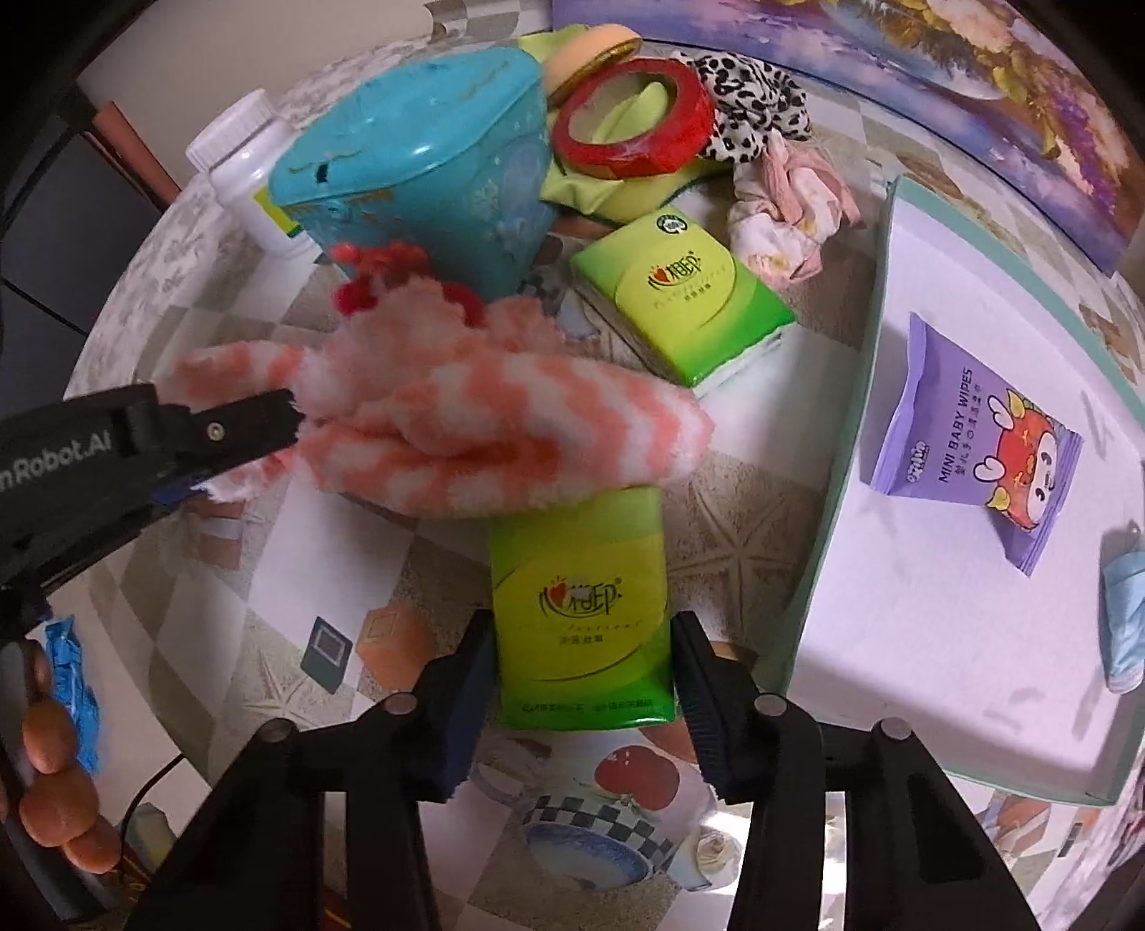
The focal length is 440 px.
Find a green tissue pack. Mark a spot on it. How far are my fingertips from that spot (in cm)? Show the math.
Where the fingertips would meet: pixel (583, 626), depth ≈ 12.9 cm
Green tissue pack: pixel (584, 573), depth ≈ 10.9 cm
Forward = object depth - fingertip depth = 10.9 - 12.9 = -2.0 cm
Right of the fingertips ≈ 0.0 cm
Down from the fingertips ≈ -1.9 cm
Distance = sqrt(forward^2 + right^2 + down^2) = sqrt((-2.0)^2 + 0.0^2 + (-1.9)^2) = 2.8 cm
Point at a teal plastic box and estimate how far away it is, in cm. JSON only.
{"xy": [430, 180], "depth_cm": 8.4}
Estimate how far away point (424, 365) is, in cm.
10.2
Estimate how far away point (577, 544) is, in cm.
11.0
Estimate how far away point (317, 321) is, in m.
0.170
